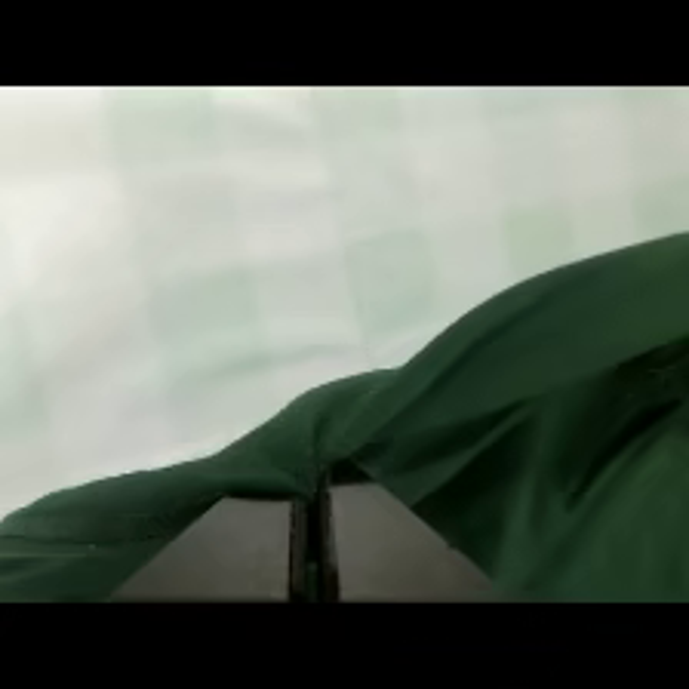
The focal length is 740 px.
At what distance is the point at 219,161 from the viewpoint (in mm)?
267

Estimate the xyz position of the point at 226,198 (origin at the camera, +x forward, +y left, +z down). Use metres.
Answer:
(0.268, 0.034, -0.057)

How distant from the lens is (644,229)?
0.354 metres

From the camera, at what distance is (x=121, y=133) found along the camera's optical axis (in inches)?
9.97

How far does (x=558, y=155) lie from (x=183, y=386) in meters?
0.200

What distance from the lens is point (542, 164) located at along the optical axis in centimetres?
32.9

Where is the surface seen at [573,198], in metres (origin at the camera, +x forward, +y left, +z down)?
(0.336, -0.115, -0.072)

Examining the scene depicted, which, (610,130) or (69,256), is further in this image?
(610,130)

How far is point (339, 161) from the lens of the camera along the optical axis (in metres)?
0.287

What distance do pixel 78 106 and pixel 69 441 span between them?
11.2 centimetres

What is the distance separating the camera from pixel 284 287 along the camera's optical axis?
276 mm

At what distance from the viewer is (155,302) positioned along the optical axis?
0.840 feet

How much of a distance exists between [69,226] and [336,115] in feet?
0.365

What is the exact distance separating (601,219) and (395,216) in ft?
0.363

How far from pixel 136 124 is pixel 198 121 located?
2.2 cm

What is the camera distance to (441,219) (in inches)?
12.04

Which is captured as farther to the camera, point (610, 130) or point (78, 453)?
point (610, 130)

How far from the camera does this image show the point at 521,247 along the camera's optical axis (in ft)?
1.058

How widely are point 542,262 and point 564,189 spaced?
0.121 feet

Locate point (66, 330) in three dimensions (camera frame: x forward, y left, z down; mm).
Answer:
(244, 84, -8)
